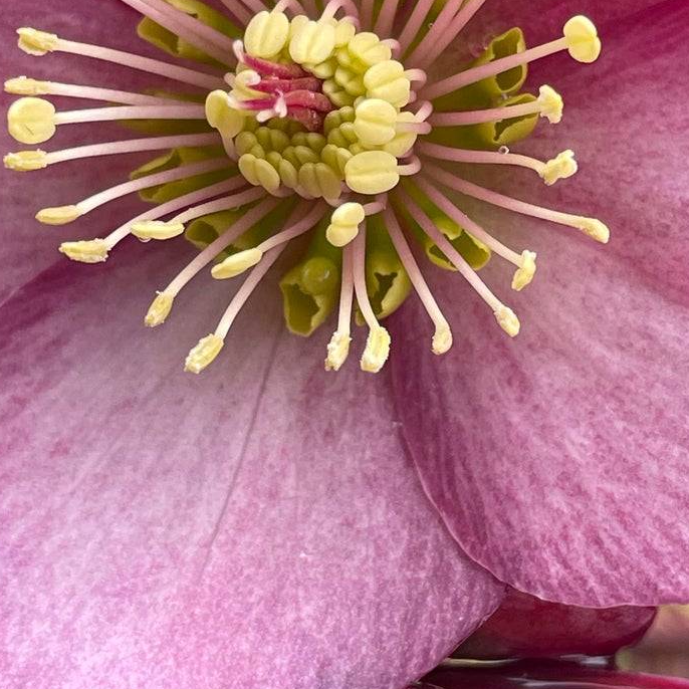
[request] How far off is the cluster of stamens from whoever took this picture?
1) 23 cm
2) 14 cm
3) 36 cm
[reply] 2) 14 cm
